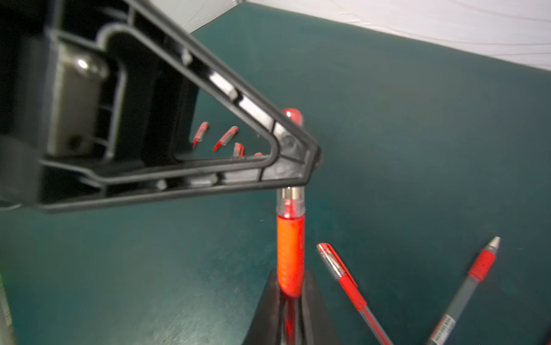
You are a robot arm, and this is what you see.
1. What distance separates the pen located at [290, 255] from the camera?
79 mm
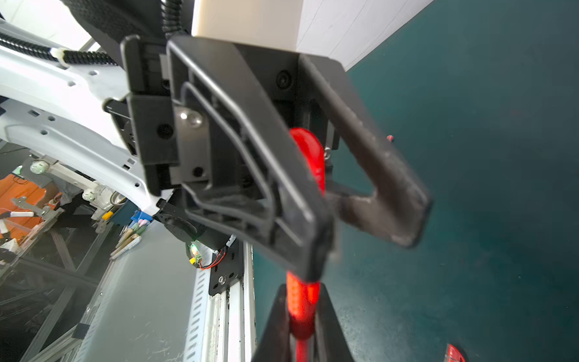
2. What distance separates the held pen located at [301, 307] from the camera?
76 mm
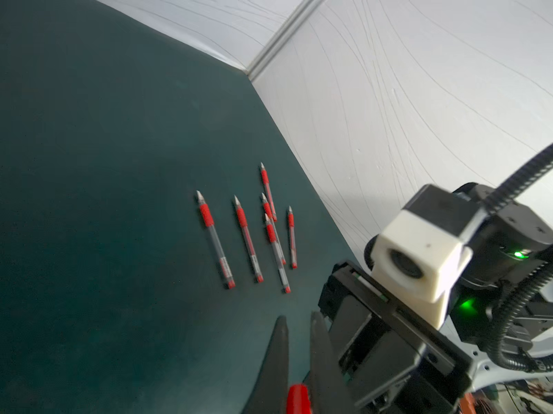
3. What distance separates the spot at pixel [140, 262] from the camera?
248 mm
